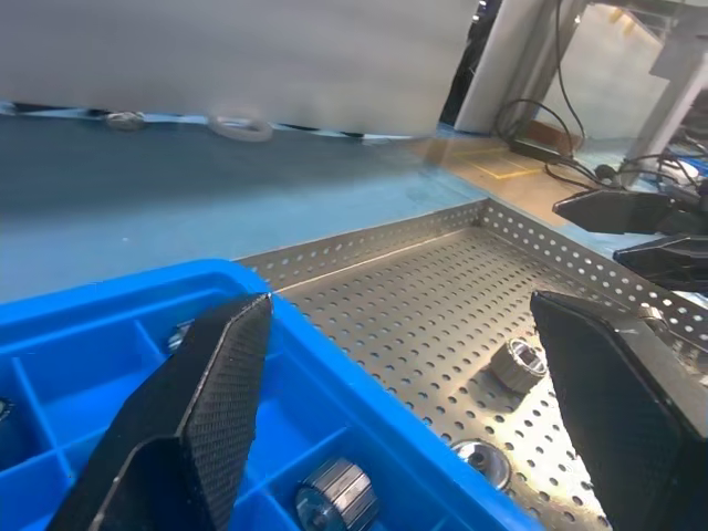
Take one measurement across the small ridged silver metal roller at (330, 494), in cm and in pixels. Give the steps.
Physical size ≈ 3.2 cm
Edge pixels: (297, 494), (374, 494)
Size in the image = 374 - 297 = 77 px
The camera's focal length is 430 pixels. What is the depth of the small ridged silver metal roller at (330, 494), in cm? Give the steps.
Distance from the camera = focal length · physical size / size in the image = 430 · 3.2 / 77 = 17.9 cm
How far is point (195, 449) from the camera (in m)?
0.06
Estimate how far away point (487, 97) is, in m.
1.06
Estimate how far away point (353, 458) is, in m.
0.20
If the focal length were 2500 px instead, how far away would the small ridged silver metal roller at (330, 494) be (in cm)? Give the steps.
Distance from the camera = focal length · physical size / size in the image = 2500 · 3.2 / 77 = 103.9 cm
